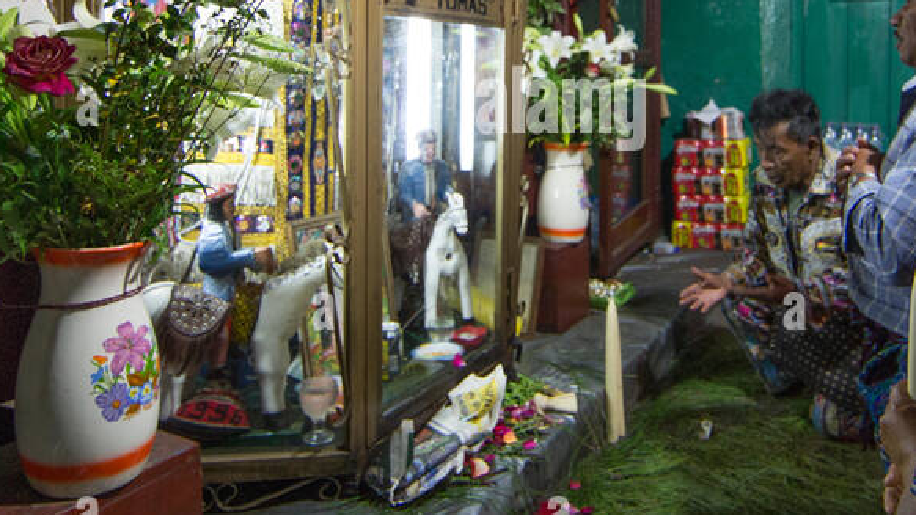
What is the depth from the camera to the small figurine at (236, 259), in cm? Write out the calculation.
Edges: (214, 190), (269, 271)
Actual size across the view ≈ 27.8 cm
Size in the image = √((269 − 214)² + (271 − 190)²) = 98 px
Focal length ≈ 890 px
Distance = focal length × actual size / size in the image = 890 × 27.8 / 98 = 252.5 cm
